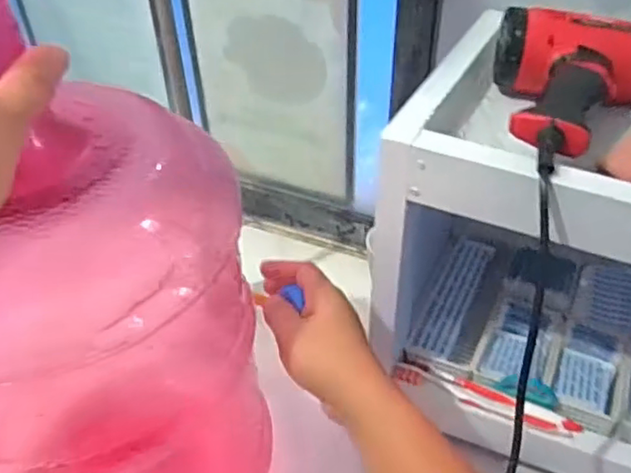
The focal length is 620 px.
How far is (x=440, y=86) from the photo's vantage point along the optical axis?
0.515 meters

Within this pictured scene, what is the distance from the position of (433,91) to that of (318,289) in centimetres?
18.9

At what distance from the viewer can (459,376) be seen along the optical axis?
2.029ft

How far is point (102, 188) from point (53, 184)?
25mm

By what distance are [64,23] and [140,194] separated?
2.012 feet

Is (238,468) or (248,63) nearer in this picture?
(238,468)

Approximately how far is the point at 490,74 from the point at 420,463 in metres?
0.378

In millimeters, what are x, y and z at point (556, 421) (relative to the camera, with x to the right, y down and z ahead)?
(232, 177, 563)

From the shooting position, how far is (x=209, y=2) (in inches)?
30.91

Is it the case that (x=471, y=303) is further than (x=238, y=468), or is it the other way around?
(x=471, y=303)

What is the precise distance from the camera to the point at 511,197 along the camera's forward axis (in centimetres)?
42.7

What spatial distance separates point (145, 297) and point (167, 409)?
21.1cm

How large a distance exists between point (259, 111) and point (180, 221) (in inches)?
18.79

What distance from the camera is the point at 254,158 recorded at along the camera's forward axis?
89.6 centimetres

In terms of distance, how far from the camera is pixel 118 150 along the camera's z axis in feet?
1.331

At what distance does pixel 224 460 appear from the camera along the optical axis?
0.575 m

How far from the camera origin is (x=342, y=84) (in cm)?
76.2

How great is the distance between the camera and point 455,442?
0.614 metres

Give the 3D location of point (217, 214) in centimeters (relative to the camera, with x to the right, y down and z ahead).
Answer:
(-6.2, -1.4, 42.1)

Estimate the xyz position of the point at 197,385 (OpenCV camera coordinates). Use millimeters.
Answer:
(-100, 131, 558)

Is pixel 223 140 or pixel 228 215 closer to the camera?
pixel 228 215

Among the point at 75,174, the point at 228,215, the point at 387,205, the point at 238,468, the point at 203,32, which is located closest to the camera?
the point at 75,174

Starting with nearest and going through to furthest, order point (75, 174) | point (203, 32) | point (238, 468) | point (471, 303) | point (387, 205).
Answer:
point (75, 174) < point (387, 205) < point (238, 468) < point (471, 303) < point (203, 32)
